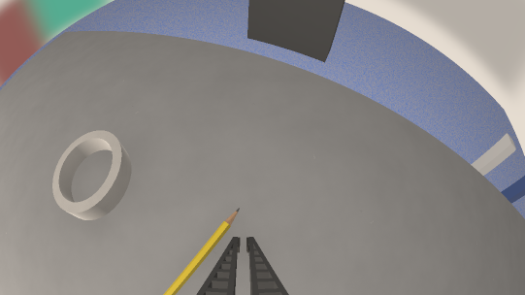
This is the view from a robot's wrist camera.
> Can you confirm the pencil seen at (190, 269) lies to the right of the end effector?
1. Yes
2. No
2
> What's the left-right separation from the fingertips to the spot at (129, 196)?
1. 11.3 centimeters left
2. 11.3 centimeters right
1
> Can you see if the roll of tape seen at (112, 184) is left of the fingertips?
1. Yes
2. No
1
> Please say if the spot at (194, 144) is on the left or right of the tool.
1. left
2. right
1
> Sideways distance, fingertips to the spot at (469, 203)?
1. 34.8 centimeters right
2. 34.8 centimeters left
1
> how far till the fingertips are even with the spot at (129, 196)
2.0 centimeters
